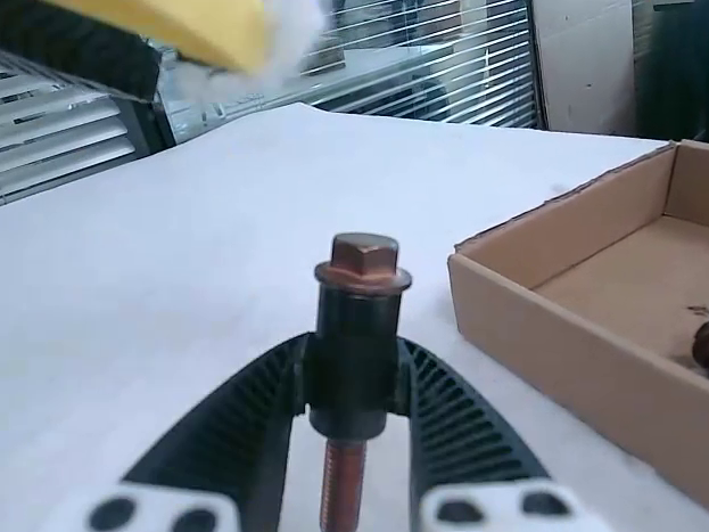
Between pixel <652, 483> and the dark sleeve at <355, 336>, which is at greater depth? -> pixel <652, 483>
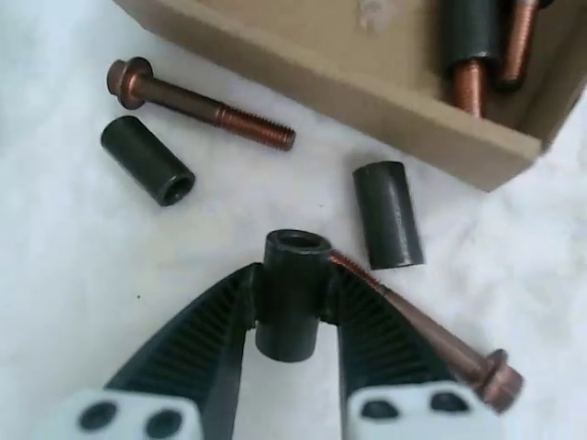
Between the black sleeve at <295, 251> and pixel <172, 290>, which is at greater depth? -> pixel <172, 290>
